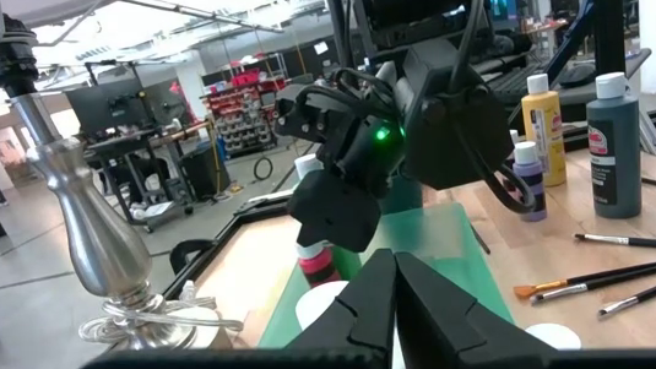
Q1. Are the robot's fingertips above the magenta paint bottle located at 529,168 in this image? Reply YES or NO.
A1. NO

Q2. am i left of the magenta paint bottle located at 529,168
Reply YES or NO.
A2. YES

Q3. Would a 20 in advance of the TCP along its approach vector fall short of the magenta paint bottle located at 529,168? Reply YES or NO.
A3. NO

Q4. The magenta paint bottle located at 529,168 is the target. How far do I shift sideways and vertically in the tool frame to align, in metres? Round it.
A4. right: 0.20, down: 0.08

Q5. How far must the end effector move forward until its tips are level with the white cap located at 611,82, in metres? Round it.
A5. 0.36

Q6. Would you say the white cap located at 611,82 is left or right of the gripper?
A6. right

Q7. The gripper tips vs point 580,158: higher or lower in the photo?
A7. lower

